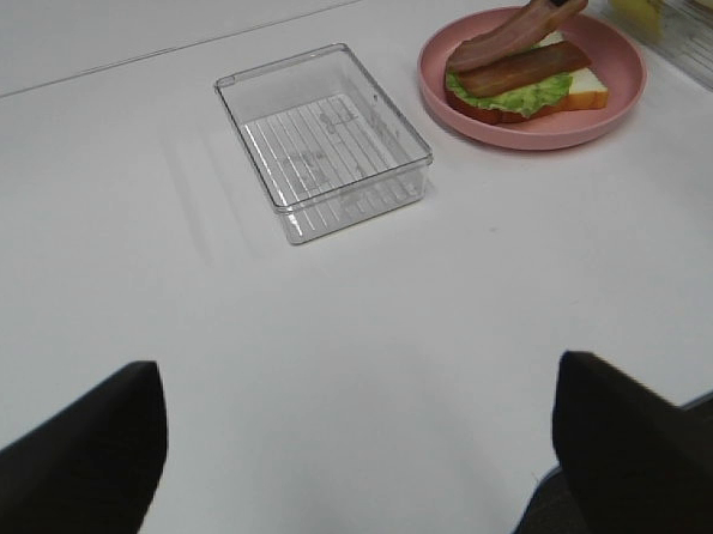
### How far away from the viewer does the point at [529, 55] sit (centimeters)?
It's roughly 56.1 centimeters from the lens.

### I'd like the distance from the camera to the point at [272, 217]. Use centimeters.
Depth: 49.8 centimeters.

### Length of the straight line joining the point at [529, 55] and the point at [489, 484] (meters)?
About 0.399 meters.

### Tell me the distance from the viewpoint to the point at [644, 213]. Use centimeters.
Roughly 47.4 centimeters from the viewpoint.

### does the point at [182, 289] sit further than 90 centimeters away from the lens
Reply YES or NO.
NO

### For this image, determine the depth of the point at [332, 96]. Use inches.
23.5 inches, roughly.

